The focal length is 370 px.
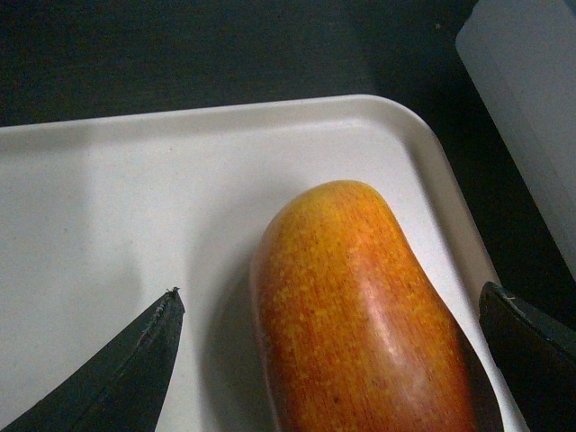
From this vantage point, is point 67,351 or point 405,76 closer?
point 67,351

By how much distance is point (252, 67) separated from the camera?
0.614 ft

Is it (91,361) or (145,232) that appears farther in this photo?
(145,232)

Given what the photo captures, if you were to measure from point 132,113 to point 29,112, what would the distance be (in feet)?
0.144

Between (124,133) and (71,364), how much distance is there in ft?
0.309

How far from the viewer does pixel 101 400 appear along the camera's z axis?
66 millimetres

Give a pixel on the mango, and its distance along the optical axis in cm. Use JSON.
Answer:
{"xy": [369, 315], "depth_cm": 8.4}

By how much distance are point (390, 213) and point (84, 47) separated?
6.86 inches

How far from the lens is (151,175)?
0.503ft

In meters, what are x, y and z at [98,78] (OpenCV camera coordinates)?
(-0.095, -0.069, 0.173)

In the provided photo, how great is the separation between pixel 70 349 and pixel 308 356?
0.093 metres

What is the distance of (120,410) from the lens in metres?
0.071

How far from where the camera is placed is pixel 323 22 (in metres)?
0.207

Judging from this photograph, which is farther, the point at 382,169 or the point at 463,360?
the point at 382,169

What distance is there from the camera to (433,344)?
8.5 cm

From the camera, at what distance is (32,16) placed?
0.603ft

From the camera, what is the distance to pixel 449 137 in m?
0.182

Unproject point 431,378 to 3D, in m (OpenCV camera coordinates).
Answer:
(0.030, 0.035, 0.080)
